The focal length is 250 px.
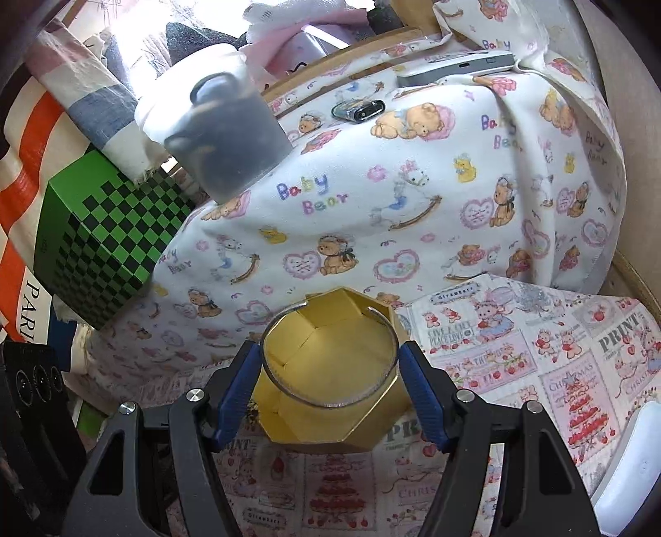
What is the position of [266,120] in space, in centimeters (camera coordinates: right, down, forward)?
(-4.5, -11.1, 15.0)

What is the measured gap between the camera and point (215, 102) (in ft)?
0.40

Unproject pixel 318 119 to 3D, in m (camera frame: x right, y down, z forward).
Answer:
(-0.011, -0.146, 0.200)

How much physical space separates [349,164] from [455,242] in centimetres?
9.8

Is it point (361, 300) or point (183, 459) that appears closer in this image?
point (183, 459)

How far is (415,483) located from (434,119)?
8.24 inches

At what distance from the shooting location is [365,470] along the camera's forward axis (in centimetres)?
13.0

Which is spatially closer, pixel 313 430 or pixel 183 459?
pixel 183 459

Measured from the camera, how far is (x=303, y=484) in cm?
13.8

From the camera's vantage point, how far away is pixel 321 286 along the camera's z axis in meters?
0.20

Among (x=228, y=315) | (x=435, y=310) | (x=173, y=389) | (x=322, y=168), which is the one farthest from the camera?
(x=173, y=389)

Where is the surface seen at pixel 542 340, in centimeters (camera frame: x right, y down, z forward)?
(15.3, 4.4, 13.1)

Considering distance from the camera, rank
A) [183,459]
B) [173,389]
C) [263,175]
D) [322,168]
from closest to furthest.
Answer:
[183,459]
[322,168]
[263,175]
[173,389]

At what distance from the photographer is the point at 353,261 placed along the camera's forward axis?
0.19m

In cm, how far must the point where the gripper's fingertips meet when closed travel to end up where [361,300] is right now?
7.1

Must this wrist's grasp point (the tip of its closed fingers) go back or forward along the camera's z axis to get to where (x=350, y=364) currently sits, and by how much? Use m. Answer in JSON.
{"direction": "forward", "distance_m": 0.064}

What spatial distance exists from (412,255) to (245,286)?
0.14 meters

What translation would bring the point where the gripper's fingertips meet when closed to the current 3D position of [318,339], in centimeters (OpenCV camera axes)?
(-1.3, 2.0, 10.0)

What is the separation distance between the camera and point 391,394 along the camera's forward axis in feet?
0.42

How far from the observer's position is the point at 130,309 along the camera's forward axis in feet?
0.72

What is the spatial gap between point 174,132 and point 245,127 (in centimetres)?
5.1

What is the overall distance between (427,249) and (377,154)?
0.272ft

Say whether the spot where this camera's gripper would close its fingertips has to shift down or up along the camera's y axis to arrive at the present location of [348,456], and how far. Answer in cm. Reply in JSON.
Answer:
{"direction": "down", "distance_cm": 8.5}

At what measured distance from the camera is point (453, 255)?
7.09 inches

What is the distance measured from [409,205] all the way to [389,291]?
0.272 feet

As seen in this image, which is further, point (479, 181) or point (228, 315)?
point (228, 315)

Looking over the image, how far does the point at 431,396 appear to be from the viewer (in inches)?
2.93
